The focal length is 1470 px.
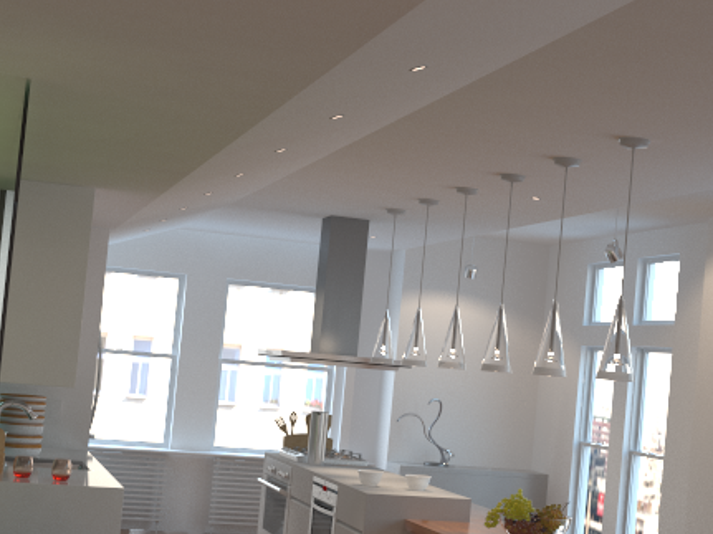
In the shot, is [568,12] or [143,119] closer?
[568,12]

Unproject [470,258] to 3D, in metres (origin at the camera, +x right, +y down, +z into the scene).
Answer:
(0.99, -0.07, 12.64)

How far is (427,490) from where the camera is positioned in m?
8.40

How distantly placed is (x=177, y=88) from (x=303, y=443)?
655cm

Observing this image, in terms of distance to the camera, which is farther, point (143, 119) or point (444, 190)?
point (444, 190)

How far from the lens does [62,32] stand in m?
3.75

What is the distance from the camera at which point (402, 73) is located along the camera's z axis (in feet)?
14.2

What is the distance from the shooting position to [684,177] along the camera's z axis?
6826mm

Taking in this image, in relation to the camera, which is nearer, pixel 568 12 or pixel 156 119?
pixel 568 12

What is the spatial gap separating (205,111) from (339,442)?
326 inches

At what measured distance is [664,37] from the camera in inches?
164

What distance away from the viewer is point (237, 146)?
5.57 metres

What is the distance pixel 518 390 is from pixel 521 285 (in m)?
0.92

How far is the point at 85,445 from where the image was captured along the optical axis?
978 centimetres

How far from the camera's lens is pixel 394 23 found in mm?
3283

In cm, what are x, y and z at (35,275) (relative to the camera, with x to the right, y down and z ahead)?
(-154, 4, 731)

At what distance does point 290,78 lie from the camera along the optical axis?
4038 millimetres

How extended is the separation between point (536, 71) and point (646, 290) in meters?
6.38

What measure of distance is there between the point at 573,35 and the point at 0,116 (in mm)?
2135

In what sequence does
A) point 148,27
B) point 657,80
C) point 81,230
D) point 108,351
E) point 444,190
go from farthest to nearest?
point 108,351
point 444,190
point 81,230
point 657,80
point 148,27

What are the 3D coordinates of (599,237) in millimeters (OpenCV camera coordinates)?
(1953, -241, 11671)

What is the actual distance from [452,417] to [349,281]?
277 cm

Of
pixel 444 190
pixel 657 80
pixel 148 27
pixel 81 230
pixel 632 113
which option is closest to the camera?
pixel 148 27
